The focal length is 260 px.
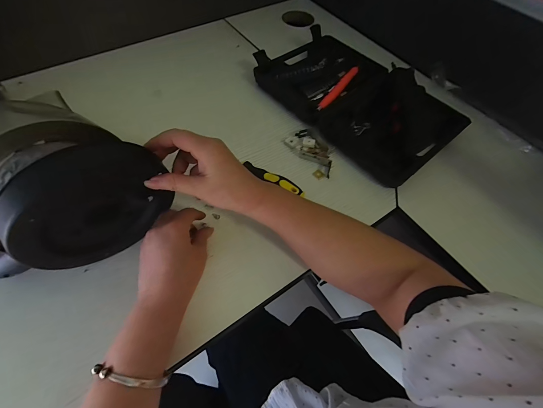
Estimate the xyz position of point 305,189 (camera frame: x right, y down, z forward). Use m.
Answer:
(0.051, -0.022, 0.393)

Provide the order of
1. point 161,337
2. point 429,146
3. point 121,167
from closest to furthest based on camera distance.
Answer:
point 161,337
point 121,167
point 429,146

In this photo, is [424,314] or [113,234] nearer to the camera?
[424,314]

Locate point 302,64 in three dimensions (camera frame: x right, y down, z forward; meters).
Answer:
(0.060, -0.268, 0.507)

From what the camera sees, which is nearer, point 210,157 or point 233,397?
point 210,157

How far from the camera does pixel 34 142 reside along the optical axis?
0.796 feet

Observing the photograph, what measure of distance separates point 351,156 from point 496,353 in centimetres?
30.6

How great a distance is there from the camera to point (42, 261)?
252 millimetres

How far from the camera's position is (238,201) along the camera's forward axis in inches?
10.64

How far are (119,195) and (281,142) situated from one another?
254 mm

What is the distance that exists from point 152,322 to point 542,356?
0.974 feet

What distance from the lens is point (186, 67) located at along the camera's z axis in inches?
21.49

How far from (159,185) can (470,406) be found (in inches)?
12.20

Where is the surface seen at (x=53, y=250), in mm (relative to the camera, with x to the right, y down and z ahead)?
(-209, 45, 253)

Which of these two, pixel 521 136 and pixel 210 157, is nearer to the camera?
pixel 210 157

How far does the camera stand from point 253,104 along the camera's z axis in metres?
0.479

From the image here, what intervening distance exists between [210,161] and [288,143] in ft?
0.664

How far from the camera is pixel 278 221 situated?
28.4 centimetres

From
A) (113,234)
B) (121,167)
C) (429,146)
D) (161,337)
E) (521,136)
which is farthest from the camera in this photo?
(521,136)

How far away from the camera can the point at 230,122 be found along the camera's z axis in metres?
0.459

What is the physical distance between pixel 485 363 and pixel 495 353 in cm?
1.0

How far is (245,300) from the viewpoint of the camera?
1.052ft

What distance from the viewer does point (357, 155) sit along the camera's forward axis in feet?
1.414
